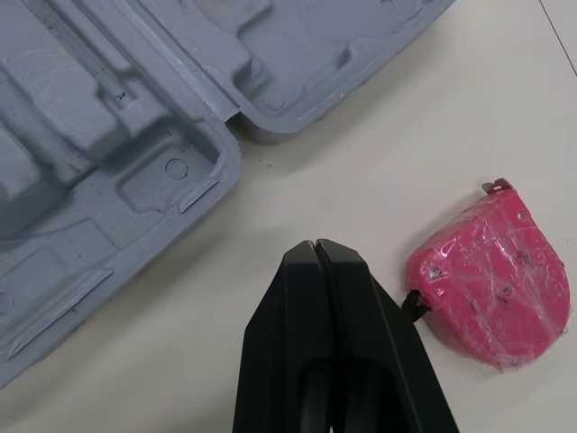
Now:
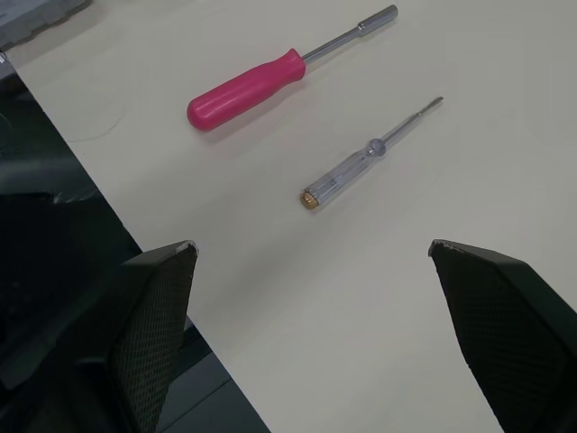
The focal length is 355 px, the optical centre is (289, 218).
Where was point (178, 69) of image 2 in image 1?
out of view
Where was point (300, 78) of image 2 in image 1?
out of view
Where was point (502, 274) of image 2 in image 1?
on the gripper
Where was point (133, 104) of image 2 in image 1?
out of view
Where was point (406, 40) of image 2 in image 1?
out of view
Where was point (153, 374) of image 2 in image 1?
on the gripper
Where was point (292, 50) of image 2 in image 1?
out of view
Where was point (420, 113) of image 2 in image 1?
out of view
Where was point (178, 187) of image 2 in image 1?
out of view
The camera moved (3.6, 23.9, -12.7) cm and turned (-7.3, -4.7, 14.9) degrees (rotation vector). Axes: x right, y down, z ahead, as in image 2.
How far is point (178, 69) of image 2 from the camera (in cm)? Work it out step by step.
Same point in image 1: out of view, so can't triangulate
Depth by eye ≈ 25.7 cm
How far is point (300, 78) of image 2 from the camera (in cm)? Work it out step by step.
Same point in image 1: out of view, so can't triangulate
Depth by eye ≈ 26.2 cm
